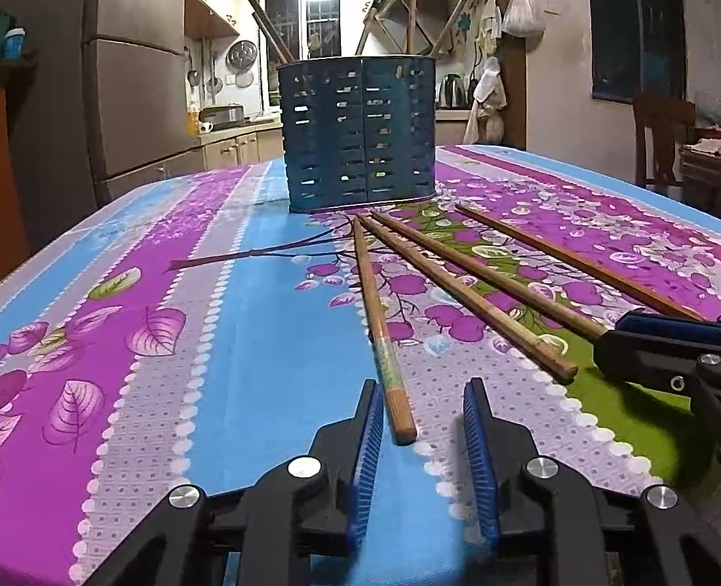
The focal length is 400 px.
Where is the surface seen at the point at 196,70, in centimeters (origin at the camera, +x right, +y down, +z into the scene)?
(-145.5, -183.4, 284.1)

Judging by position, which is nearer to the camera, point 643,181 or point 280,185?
point 280,185

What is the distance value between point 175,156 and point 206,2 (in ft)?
5.285

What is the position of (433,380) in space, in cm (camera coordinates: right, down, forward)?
(2.6, 3.2, 14.5)

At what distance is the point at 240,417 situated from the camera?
0.446ft

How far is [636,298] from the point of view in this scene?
0.178 metres

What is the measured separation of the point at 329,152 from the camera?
34.6cm

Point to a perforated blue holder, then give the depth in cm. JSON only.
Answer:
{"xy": [358, 137], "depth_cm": 34.2}

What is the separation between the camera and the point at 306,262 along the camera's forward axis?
0.852 feet

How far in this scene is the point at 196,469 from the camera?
114 mm

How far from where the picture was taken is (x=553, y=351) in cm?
14.4

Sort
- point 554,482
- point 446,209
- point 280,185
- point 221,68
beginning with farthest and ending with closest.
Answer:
point 221,68 → point 280,185 → point 446,209 → point 554,482

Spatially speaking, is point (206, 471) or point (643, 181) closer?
point (206, 471)

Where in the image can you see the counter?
(250, 138)

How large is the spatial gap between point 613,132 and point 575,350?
75.54 inches

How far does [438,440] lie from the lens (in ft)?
0.386

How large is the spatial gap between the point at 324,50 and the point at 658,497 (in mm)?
3956

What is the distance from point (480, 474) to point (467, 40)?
2290 millimetres

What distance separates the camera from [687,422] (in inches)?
3.92
